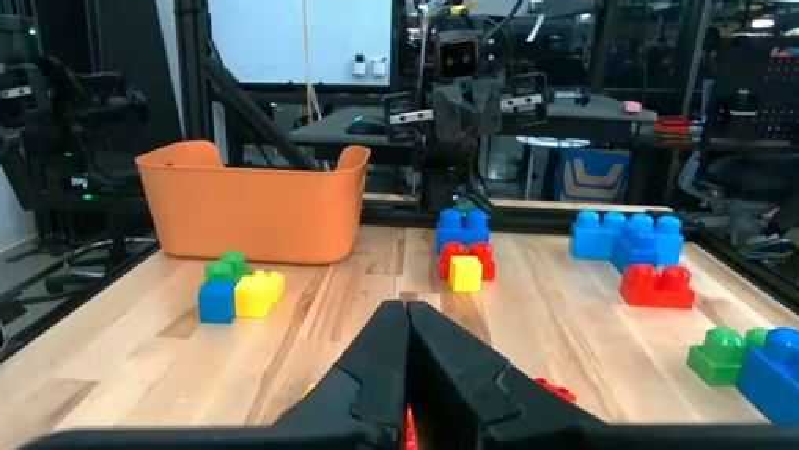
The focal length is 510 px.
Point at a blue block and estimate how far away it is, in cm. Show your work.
Position in the image: (217, 310)
Endpoints: (217, 280), (217, 321)
Size in the image = 321 - 280 = 41 px
Real size: about 3.9 cm
Depth = focal length * real size / size in the image = 510 * 3.9 / 41 = 48.5 cm
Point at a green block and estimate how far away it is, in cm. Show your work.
Position in the image: (717, 356)
Endpoints: (708, 384), (724, 328)
Size in the image = sqrt((724 - 708)^2 + (384 - 328)^2) = 58 px
Real size: about 4.7 cm
Depth = focal length * real size / size in the image = 510 * 4.7 / 58 = 41.3 cm
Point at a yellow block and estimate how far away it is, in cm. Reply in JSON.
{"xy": [466, 265], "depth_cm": 55.9}
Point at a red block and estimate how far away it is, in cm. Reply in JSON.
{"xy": [655, 288], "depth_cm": 52.7}
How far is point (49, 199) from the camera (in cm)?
85.2
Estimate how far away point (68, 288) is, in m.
2.377
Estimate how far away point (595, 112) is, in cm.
105.3
